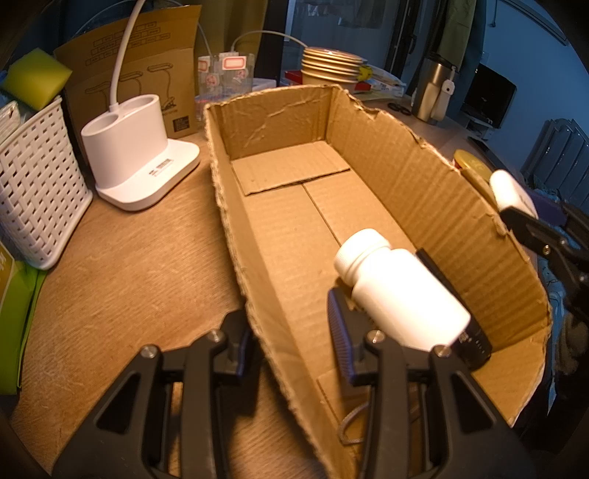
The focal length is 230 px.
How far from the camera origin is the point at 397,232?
0.16 meters

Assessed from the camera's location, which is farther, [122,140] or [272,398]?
[122,140]

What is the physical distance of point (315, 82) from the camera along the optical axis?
21.7cm

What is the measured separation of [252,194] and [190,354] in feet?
0.45

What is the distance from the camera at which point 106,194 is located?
5.99 inches

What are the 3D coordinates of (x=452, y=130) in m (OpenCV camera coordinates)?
(0.399, -0.272, 0.412)

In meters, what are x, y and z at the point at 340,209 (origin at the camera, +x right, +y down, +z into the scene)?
(0.038, -0.024, 0.175)

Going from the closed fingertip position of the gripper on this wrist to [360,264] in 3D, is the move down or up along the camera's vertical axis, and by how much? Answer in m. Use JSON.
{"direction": "up", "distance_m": 0.022}

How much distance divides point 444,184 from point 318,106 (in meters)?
0.14

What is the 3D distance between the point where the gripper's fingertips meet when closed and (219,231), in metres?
0.07

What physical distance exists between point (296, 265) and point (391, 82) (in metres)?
0.60

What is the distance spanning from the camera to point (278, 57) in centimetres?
43.8

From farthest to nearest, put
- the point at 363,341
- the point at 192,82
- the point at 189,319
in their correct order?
the point at 192,82 > the point at 189,319 > the point at 363,341

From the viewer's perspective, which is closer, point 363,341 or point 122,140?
point 363,341

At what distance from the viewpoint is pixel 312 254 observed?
149mm

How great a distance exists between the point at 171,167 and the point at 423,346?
0.23m

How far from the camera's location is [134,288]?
0.12 metres

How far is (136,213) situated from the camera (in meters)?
0.16

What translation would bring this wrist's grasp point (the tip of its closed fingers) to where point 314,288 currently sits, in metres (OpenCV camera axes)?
(0.013, -0.005, 0.004)

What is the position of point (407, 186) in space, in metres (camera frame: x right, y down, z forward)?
(0.085, -0.039, 0.148)

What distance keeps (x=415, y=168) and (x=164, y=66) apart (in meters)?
0.27

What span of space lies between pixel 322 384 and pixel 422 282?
0.07 m

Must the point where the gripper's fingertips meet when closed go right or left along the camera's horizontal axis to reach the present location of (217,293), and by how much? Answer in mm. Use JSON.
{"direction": "left", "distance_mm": 45}

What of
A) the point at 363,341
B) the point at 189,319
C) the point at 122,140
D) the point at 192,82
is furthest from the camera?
the point at 192,82

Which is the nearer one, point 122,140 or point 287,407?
point 287,407

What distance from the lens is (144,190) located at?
15.9 cm

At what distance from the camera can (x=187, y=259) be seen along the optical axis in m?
0.14
